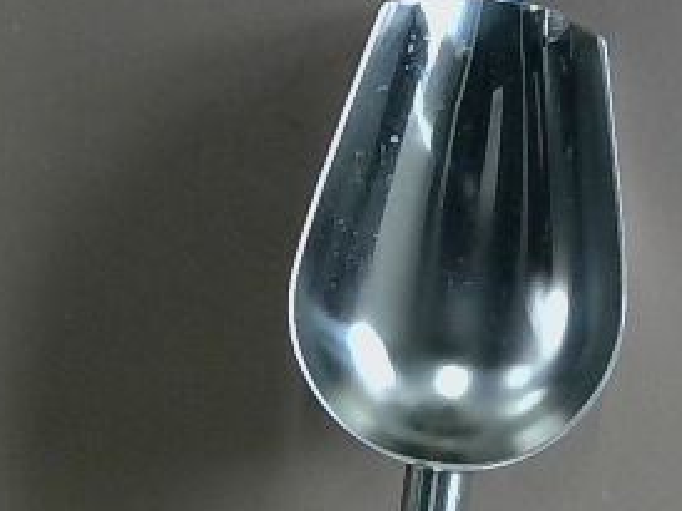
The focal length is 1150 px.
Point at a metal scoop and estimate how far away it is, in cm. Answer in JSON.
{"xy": [459, 285], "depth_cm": 34.6}
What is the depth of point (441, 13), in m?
0.359
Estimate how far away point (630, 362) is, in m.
0.380
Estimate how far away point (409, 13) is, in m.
0.355
